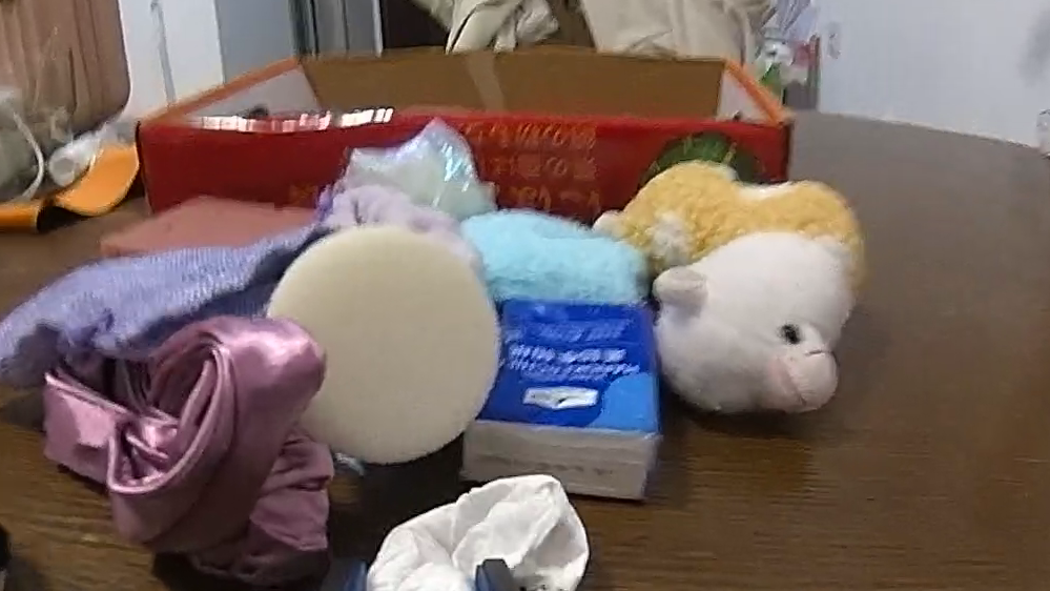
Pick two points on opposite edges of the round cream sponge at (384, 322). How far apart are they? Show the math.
Physical span ≈ 5.8 cm
Edges: (354, 228), (427, 454)
Apparent span = √((427 − 354)² + (454 − 228)²) = 237 px
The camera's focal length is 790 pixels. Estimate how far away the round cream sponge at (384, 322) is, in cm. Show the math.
Distance from the camera = focal length × physical span / apparent span = 790 × 5.8 / 237 = 19.3 cm
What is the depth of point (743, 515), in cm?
20.1
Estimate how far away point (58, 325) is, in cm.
20.7
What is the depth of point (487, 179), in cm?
34.8
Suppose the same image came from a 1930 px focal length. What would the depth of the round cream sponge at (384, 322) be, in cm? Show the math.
Distance from the camera = focal length × physical span / apparent span = 1930 × 5.8 / 237 = 47.2 cm
